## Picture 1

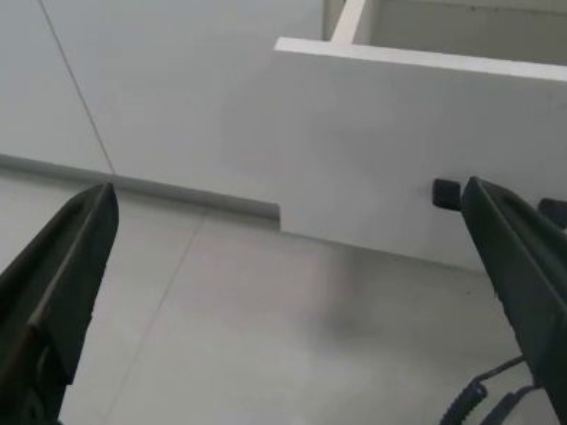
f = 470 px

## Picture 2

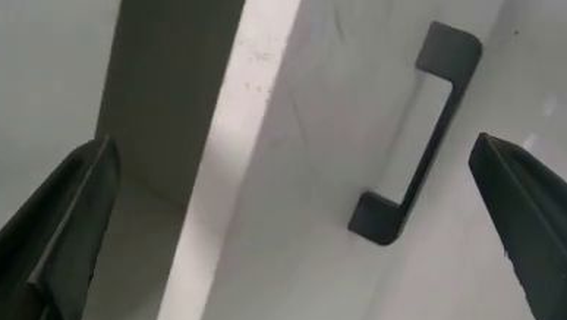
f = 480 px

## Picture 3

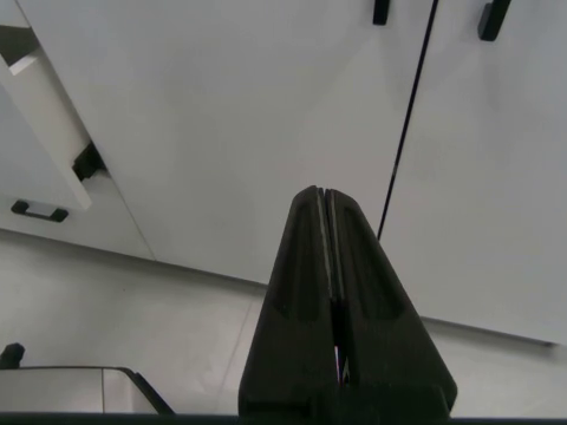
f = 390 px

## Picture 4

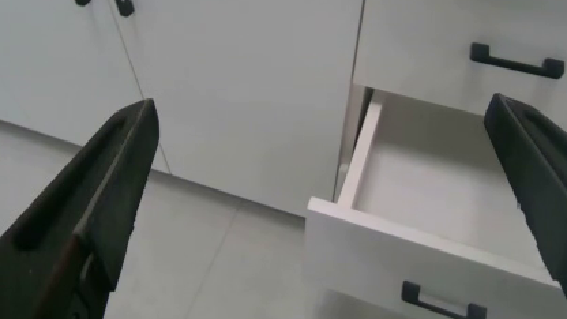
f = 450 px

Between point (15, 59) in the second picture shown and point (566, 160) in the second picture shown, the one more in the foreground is point (15, 59) in the second picture shown.
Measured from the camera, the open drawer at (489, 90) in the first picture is 12.8 inches away.
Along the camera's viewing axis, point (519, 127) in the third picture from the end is 10.3 inches out.
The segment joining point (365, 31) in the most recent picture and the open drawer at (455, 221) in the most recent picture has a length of 13.3 inches.
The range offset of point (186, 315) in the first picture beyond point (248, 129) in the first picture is 4.2 inches.
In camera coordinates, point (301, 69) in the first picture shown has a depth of 13.6 inches.
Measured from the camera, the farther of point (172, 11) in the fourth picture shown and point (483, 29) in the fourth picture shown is point (172, 11) in the fourth picture shown.
